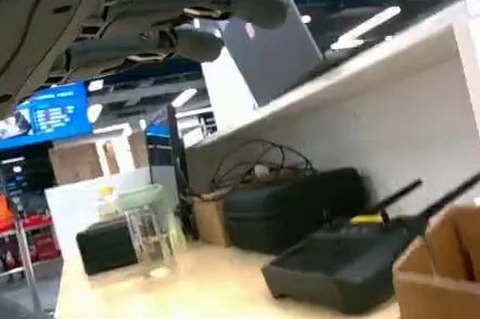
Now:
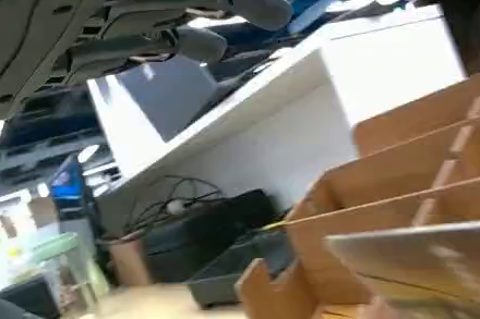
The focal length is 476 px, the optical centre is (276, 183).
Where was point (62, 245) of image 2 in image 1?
[145, 197]
